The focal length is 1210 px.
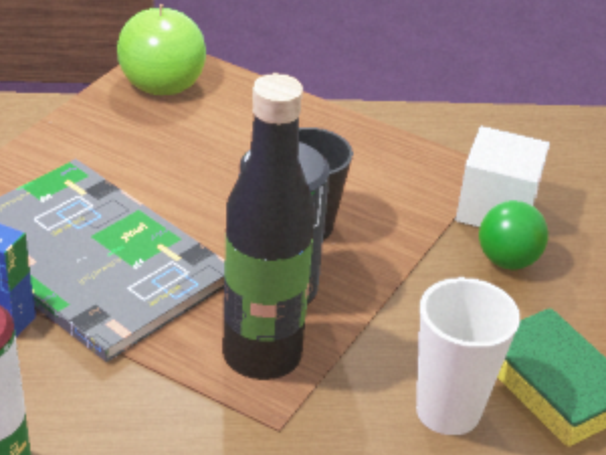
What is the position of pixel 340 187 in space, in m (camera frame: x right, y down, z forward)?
(0.030, -0.032, 0.979)

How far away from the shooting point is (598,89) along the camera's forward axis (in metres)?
2.63

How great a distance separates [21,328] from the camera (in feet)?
2.98

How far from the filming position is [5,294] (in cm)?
87.9

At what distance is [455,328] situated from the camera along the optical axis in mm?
860

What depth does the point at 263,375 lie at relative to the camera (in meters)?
0.88

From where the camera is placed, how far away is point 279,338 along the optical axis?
0.86 meters

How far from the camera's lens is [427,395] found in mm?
842

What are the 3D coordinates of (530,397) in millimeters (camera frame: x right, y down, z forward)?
(166, 124, 874)

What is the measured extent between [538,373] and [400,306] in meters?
0.14

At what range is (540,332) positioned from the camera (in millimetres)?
907

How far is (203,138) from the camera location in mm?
1117

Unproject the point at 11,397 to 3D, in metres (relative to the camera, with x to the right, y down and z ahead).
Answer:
(-0.179, 0.104, 0.746)
